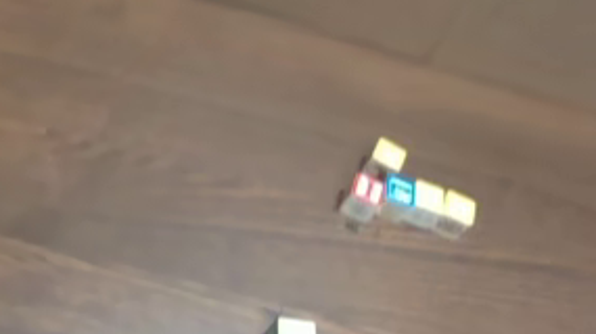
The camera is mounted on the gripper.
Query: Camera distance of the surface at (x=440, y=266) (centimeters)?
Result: I'd estimate 67.8 centimeters.
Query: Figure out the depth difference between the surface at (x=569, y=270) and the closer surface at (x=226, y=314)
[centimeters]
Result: The surface at (x=569, y=270) sits 17.8 centimeters further back.
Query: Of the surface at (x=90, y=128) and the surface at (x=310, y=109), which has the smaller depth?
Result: Pretty sure it's the surface at (x=90, y=128).
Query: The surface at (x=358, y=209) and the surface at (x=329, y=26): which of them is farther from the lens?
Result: The surface at (x=329, y=26), by depth.
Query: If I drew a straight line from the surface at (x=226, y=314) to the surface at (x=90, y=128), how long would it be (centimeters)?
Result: Close to 21.6 centimeters.
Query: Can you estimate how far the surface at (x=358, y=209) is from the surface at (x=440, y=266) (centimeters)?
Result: Roughly 9.5 centimeters in a straight line.
